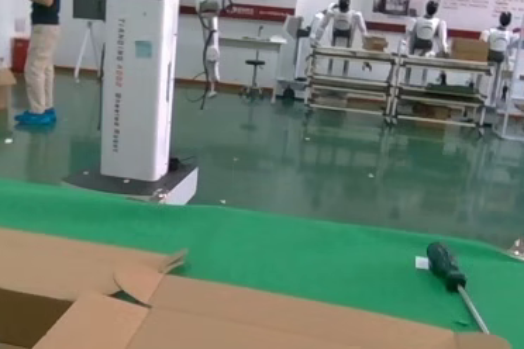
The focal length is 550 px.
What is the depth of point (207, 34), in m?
2.83
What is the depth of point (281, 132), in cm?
517.8
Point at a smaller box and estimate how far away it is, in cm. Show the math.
Pixel: (465, 48)
Opposite edges: (453, 47), (488, 52)
Apparent size = √((488 - 453)² + (52 - 47)²) = 35 px
Physical size ≈ 35.9 cm
Depth = focal length × physical size / apparent size = 550 × 35.9 / 35 = 564.1 cm
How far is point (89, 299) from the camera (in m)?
0.41
